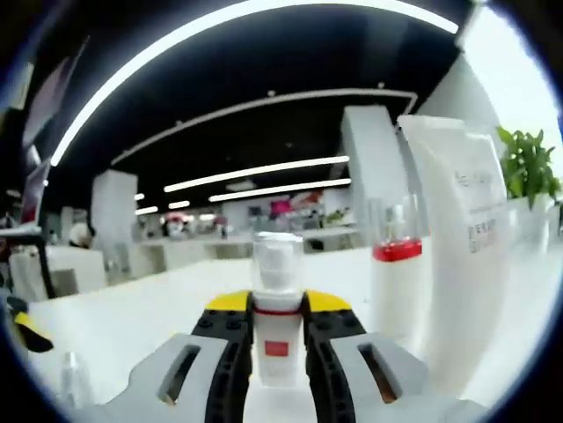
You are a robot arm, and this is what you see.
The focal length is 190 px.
Point x=350, y=153 appears at a camera distance of 2.81 metres.
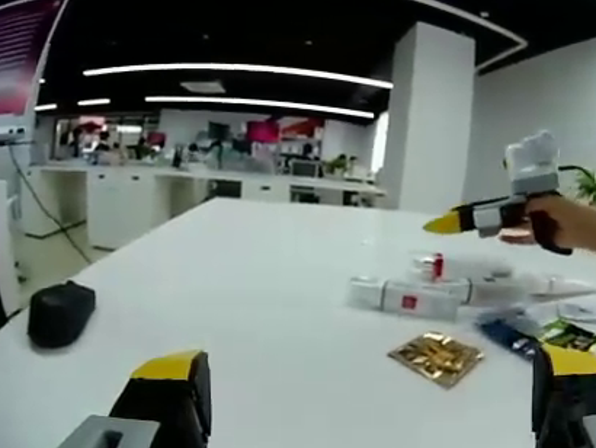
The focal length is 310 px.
Point x=422, y=34 appears at a camera distance of 2.55 metres.
